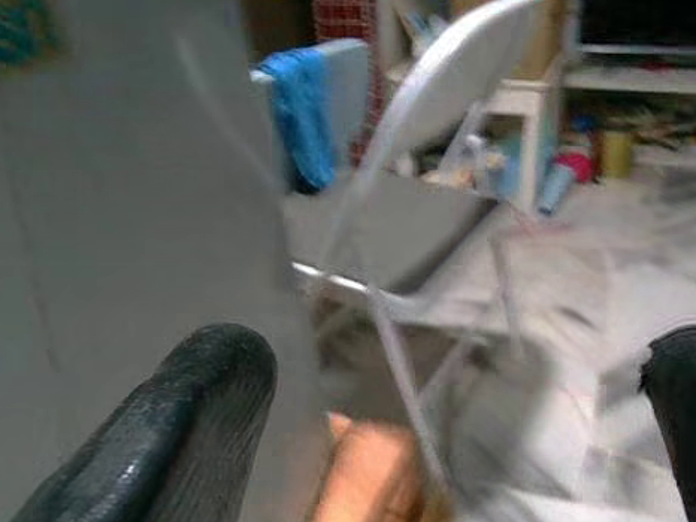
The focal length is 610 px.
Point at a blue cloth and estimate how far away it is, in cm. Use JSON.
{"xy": [300, 87], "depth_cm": 98.0}
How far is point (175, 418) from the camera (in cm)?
6.9
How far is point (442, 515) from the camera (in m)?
1.00
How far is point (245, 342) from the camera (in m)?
0.09
